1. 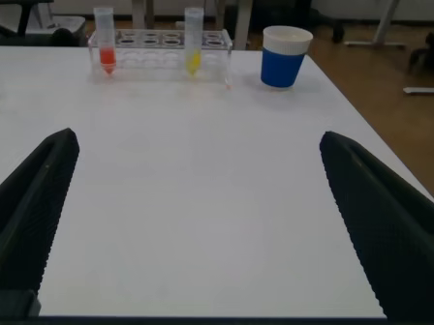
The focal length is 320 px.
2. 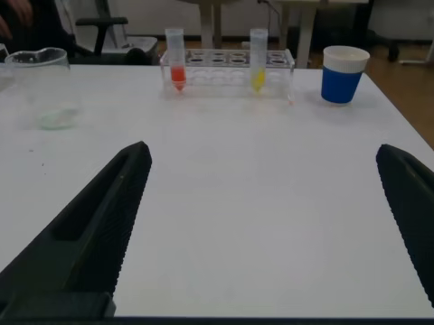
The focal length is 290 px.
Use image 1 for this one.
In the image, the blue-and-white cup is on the right.
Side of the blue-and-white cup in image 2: right.
